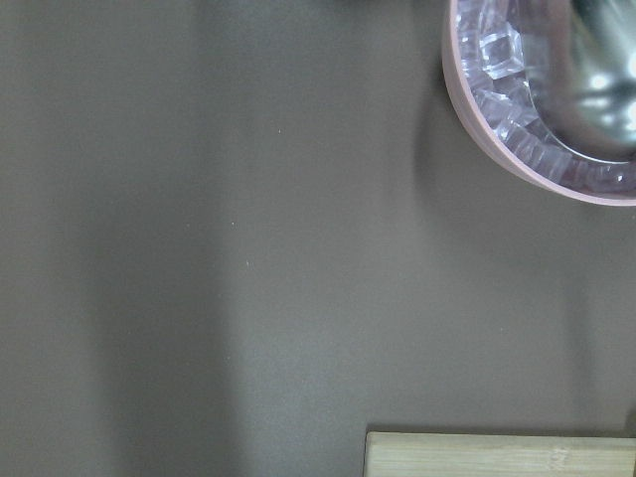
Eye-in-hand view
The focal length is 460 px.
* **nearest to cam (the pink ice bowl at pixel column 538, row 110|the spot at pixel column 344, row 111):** The pink ice bowl at pixel column 538, row 110
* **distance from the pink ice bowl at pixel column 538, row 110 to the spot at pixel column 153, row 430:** 345 millimetres
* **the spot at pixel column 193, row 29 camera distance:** 325 millimetres
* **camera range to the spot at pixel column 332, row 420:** 349 millimetres
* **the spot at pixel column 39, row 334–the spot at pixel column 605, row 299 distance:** 426 millimetres
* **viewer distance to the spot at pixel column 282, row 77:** 330 millimetres
